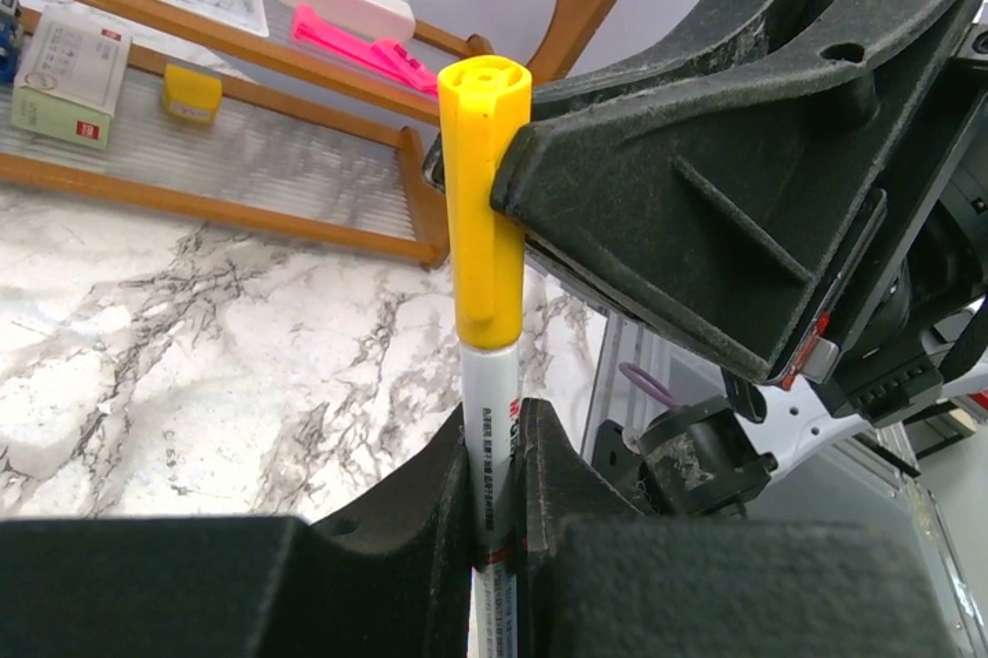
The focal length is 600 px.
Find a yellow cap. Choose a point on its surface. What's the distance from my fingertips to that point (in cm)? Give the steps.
Where the fingertips would meet: at (501, 412), depth ≈ 14.9 cm
Yellow cap: at (483, 83), depth ≈ 8.0 cm
Forward = object depth - fingertip depth = 8.0 - 14.9 = -6.9 cm
Right of the fingertips ≈ 0.1 cm
Down from the fingertips ≈ -5.3 cm
Straight-line distance = √(forward² + right² + down²) = √((-6.9)² + 0.1² + (-5.3)²) = 8.7 cm
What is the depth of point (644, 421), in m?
0.60
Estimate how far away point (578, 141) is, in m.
0.08
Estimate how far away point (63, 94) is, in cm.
39.9
